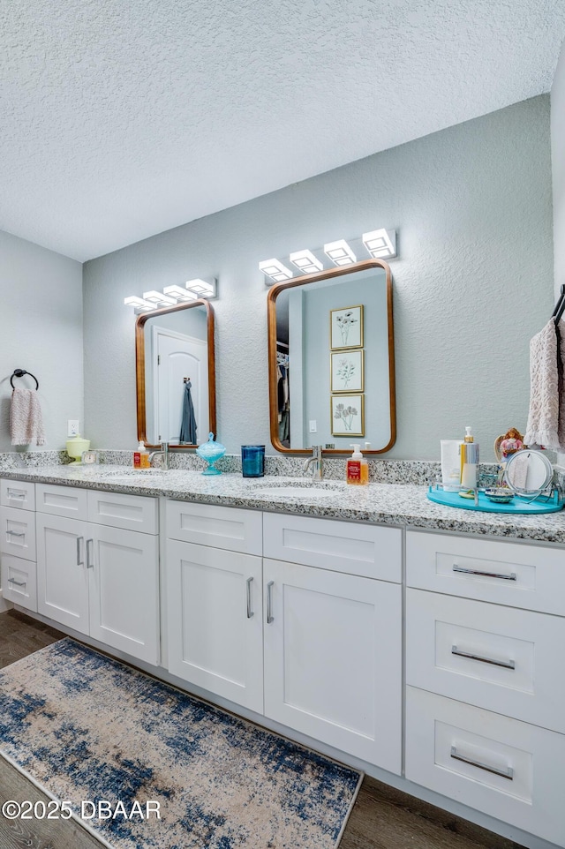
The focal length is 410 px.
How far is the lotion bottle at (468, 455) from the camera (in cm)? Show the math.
Edges: (469, 426), (470, 490)
True size ≈ 22.2 cm
Size in pixels = √((470 - 469)² + (490 - 426)²) = 64 px
Distance from the camera = focal length × true size / size in pixels = 410 × 22.2 / 64 = 142.2 cm
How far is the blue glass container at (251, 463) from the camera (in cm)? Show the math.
Edges: (253, 445), (253, 478)
True size ≈ 16.7 cm
Size in pixels = 478 - 445 = 33 px
Distance from the camera = focal length × true size / size in pixels = 410 × 16.7 / 33 = 207.5 cm
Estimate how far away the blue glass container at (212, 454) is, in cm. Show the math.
Edges: (211, 432), (211, 475)
True size ≈ 23.5 cm
Size in pixels = 475 - 432 = 43 px
Distance from the camera = focal length × true size / size in pixels = 410 × 23.5 / 43 = 224.1 cm
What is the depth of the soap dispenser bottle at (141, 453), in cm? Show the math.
Edges: (140, 441), (142, 469)
True size ≈ 18.0 cm
Size in pixels = √((142 - 140)² + (469 - 441)²) = 28 px
Distance from the camera = focal length × true size / size in pixels = 410 × 18.0 / 28 = 263.6 cm
